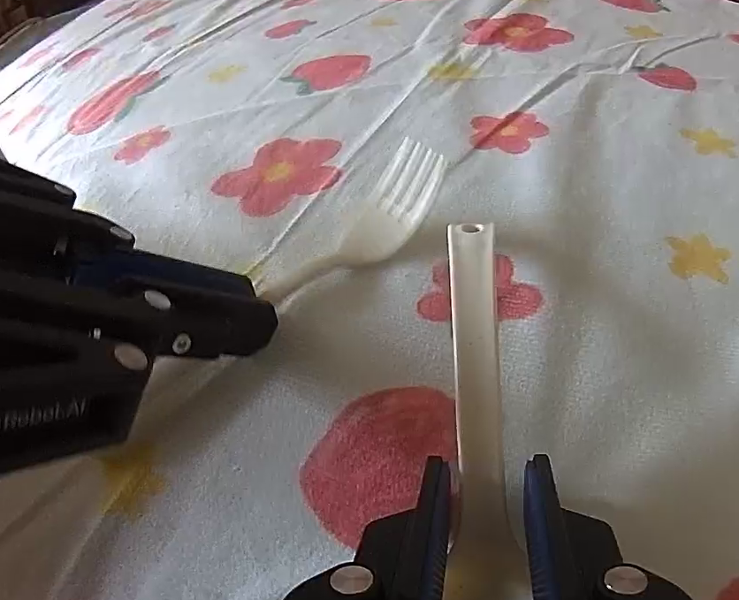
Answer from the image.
In terms of distance to the camera, which is greater: the point at [181, 196] or the spoon at [477, 368]? point at [181, 196]
How much distance separates the camera from the point at [376, 550] in cm? No need to be exact. 9
Tell me how far into the scene the point at [88, 269] sits, measured from the camera. Measure in cm. No need to be exact. 13
From this vantage point, how far off is the point at [323, 170] in cm? No need to be exact. 22
